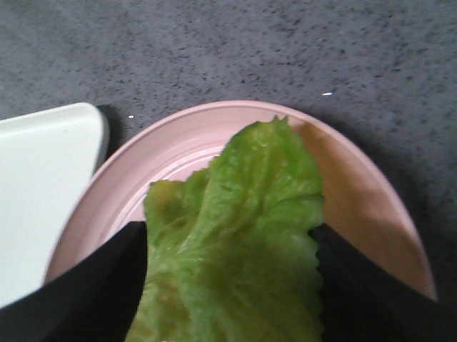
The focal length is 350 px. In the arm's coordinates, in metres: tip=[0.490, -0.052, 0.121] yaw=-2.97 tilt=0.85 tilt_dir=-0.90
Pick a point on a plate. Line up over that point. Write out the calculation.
Plate: at (364, 208)
Where the gripper would land: (228, 248)
Gap right in the image ≈ 0.040 m
Gap up in the image ≈ 0.018 m
Image right, in the arm's axes = (cos(yaw), sin(yaw)) = (cos(-2.97), sin(-2.97)) = (-0.985, -0.171)
Image up, in the arm's axes = (-sin(yaw), cos(yaw)) = (0.171, -0.985)
Move = gap right × image right + gap up × image up = 0.040 × (-0.985, -0.171) + 0.018 × (0.171, -0.985) = (-0.036, -0.025) m
Target = tip + move = (0.490, -0.052) + (-0.036, -0.025) = (0.454, -0.077) m
Length of the move = √((-0.036)² + (-0.025)²) = 0.044 m
Lined up already (within 0.02 m)? 0.044 ≥ 0.02, so no
